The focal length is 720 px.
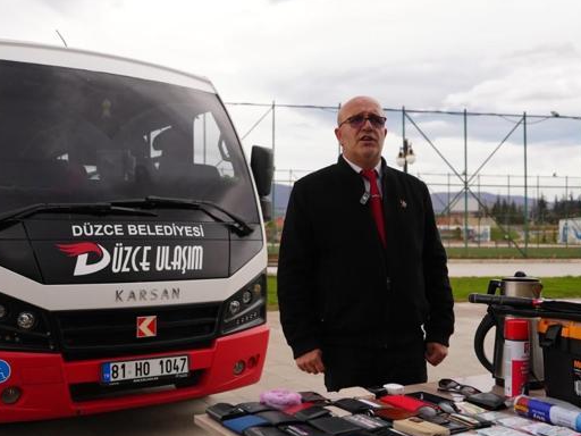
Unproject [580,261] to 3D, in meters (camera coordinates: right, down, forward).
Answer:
(11.87, 1.79, 29.54)

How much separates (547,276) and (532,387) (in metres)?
19.4

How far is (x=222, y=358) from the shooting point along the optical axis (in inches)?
187

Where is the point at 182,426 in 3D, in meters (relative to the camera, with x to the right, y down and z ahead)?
(-0.80, 1.54, 5.27)

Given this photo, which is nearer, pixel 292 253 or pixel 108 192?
pixel 292 253

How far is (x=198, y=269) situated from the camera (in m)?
4.65

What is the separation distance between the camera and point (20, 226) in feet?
13.5

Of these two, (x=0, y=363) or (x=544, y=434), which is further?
(x=0, y=363)

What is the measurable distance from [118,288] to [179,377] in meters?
0.73

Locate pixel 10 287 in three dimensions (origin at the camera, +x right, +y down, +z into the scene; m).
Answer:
(-1.57, 0.39, 4.00)

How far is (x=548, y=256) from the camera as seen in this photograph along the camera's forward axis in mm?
31723

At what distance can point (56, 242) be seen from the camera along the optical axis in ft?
13.6

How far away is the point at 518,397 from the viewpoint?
2367 mm

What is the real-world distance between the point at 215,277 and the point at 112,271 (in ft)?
2.36

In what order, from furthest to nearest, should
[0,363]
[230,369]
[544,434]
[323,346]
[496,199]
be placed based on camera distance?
[496,199]
[230,369]
[0,363]
[323,346]
[544,434]

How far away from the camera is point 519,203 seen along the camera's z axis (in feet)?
114

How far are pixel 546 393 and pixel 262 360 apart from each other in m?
2.88

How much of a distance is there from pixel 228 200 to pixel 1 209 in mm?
1561

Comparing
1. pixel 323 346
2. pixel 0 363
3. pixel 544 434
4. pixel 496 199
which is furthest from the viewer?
pixel 496 199

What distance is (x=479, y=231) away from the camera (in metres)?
34.2

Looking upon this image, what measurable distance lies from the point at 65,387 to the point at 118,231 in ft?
3.20

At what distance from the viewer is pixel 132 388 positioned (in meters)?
4.39

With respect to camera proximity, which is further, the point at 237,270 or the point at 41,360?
the point at 237,270
